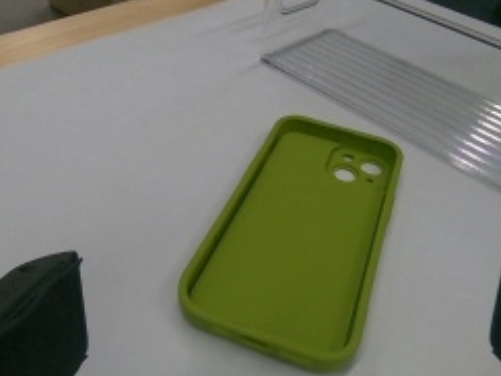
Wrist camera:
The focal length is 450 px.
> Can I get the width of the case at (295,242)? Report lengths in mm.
76
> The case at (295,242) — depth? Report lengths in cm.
21.8
